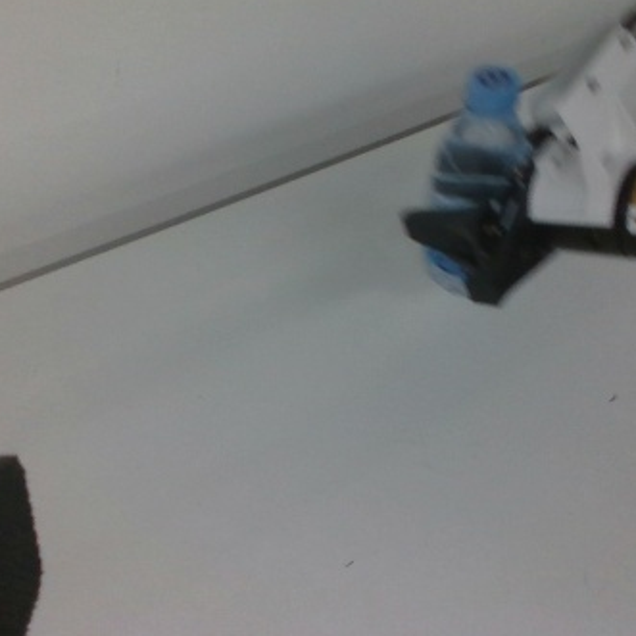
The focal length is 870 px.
Query: hmm, the bottle at (485,146)... left of my hand or right?
Result: right
Query: Depth to the bottle at (485,146), please. Report lengths in millimeters.
Result: approximately 532 mm
